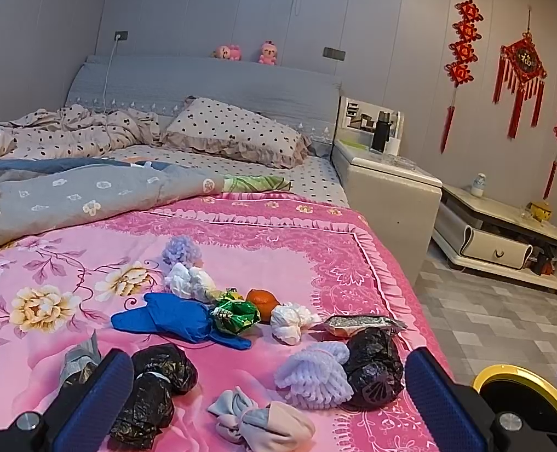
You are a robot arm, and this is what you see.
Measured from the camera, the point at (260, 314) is 437 mm away.
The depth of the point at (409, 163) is 1596 mm.
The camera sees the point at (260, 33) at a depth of 2242 mm.
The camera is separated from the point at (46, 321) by 349 mm.
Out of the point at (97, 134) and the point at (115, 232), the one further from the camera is the point at (97, 134).
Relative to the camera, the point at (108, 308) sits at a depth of 412 mm.
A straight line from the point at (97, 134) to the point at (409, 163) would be 1614 mm long.
